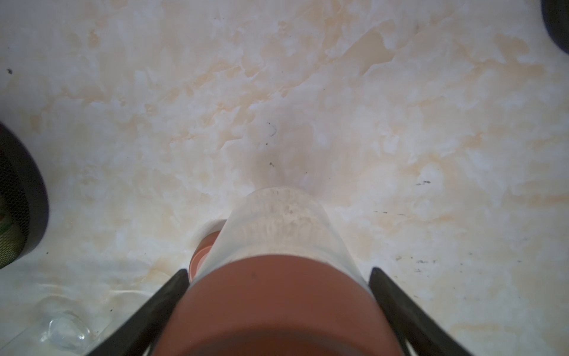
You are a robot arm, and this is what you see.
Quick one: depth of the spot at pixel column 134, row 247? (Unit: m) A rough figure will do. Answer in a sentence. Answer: The scene depth at the spot at pixel column 134, row 247 is 0.24m.
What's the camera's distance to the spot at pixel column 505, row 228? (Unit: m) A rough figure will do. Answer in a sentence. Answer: Seen from the camera, the spot at pixel column 505, row 228 lies at a depth of 0.20m.
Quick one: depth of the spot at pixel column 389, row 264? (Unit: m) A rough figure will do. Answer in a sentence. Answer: Seen from the camera, the spot at pixel column 389, row 264 lies at a depth of 0.22m.
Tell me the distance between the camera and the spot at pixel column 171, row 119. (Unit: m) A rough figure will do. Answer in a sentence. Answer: The spot at pixel column 171, row 119 lies at roughly 0.20m from the camera.
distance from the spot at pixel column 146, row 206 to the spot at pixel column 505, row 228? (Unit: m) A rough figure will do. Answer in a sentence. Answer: The spot at pixel column 146, row 206 and the spot at pixel column 505, row 228 are 0.38m apart.
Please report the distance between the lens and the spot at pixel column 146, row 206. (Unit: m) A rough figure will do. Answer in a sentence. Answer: The spot at pixel column 146, row 206 is at a depth of 0.22m.
